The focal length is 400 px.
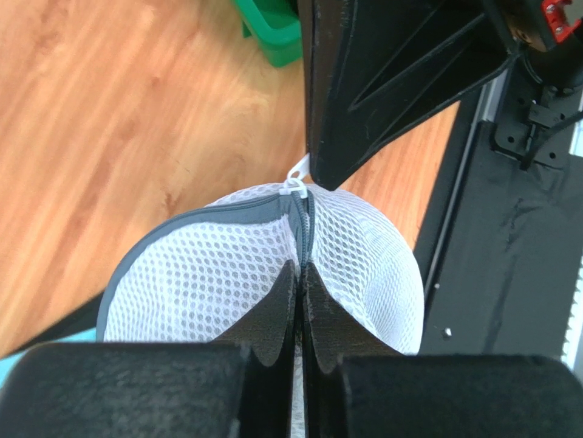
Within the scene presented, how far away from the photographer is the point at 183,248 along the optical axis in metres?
0.163

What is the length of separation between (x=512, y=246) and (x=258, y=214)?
0.272 metres

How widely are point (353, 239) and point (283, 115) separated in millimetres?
213

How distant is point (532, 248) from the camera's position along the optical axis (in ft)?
1.094

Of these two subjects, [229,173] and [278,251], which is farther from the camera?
[229,173]

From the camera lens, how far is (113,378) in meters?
0.032

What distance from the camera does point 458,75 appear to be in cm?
13.0

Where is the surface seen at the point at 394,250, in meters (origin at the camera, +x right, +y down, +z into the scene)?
(0.046, 0.014, 0.173)

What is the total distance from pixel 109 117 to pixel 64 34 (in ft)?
0.290

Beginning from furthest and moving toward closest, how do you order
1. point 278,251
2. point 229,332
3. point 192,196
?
point 192,196
point 278,251
point 229,332

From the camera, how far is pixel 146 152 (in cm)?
33.3

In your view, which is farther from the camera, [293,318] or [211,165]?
[211,165]

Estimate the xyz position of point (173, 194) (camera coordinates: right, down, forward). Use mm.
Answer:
(-97, -20, 327)

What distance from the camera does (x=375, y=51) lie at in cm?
11.9

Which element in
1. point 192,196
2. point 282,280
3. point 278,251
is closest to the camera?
point 282,280

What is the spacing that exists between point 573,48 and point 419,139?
0.135 meters

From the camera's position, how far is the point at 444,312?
1.050 feet

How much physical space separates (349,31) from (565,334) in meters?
0.338

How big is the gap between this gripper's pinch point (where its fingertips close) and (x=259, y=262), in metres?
0.016

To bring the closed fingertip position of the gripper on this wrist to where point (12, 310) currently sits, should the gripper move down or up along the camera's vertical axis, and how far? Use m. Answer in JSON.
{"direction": "down", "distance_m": 0.050}

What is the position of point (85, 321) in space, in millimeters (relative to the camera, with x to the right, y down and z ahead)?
(-156, 78, 301)

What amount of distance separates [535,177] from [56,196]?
0.410 m

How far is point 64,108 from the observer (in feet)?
1.105

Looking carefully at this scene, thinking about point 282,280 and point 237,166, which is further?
point 237,166

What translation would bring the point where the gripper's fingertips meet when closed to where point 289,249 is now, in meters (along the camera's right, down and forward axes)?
(-0.004, -0.009, -0.002)

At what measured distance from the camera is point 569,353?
318 mm

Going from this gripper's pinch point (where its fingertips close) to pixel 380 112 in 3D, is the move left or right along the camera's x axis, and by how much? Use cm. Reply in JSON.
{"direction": "right", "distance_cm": 2.8}
